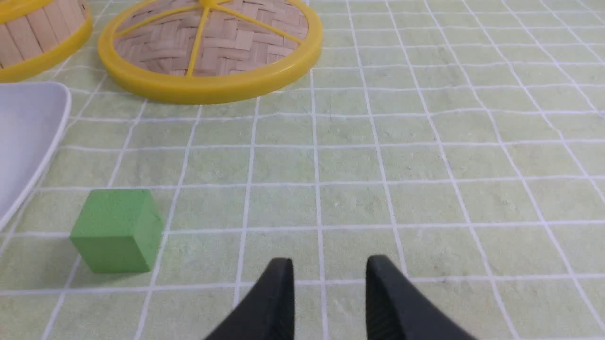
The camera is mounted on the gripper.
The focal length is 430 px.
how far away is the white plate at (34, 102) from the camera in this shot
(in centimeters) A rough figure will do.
Roughly 34 centimeters
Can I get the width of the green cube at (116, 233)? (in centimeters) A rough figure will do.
Roughly 5 centimeters
